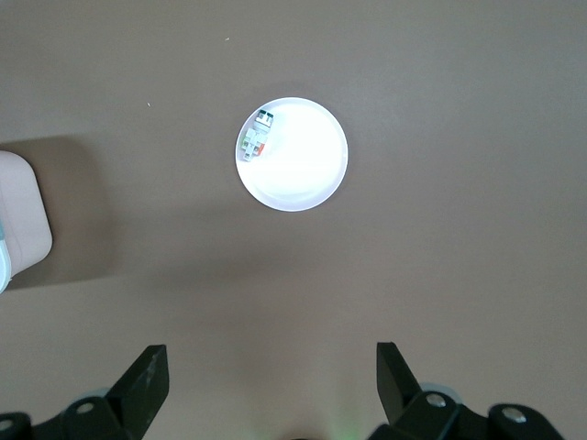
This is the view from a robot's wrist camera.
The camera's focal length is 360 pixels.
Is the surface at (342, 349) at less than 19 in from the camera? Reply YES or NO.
NO

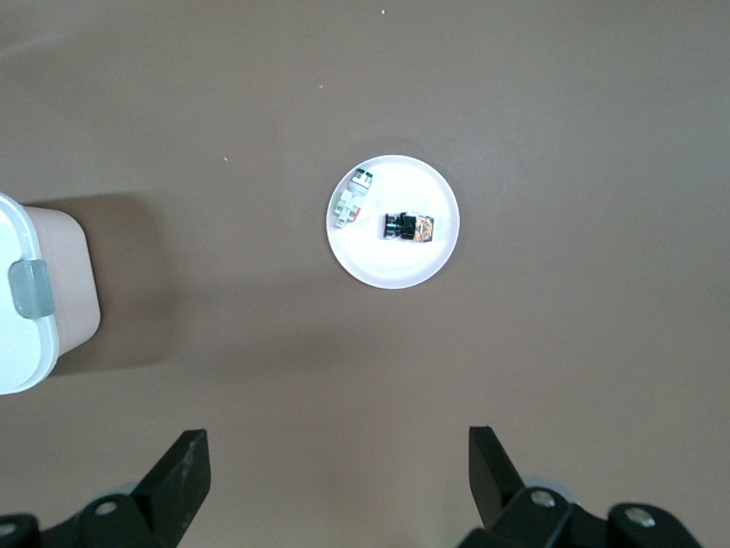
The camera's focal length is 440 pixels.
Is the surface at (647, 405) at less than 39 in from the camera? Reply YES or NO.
YES

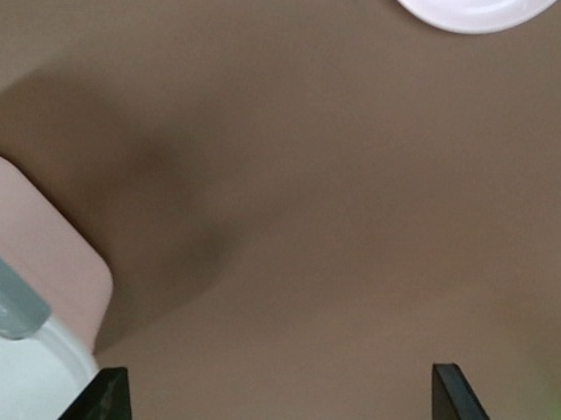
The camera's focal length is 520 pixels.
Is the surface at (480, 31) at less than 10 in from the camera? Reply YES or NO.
NO

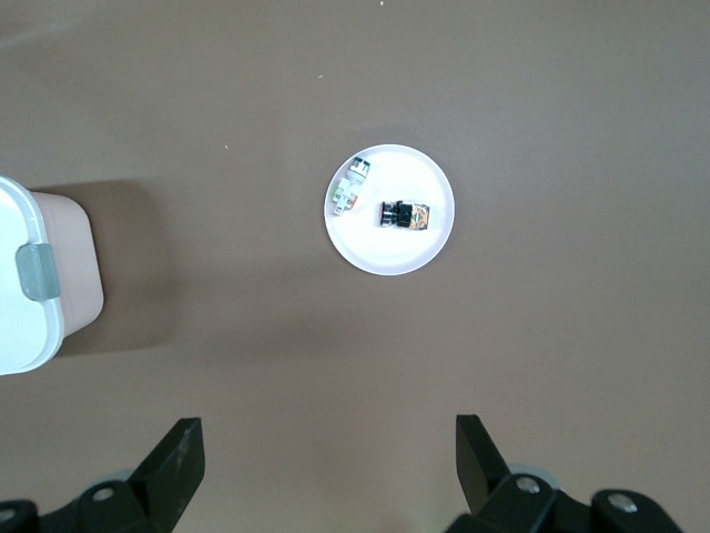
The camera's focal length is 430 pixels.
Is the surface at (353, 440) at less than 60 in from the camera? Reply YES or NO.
YES

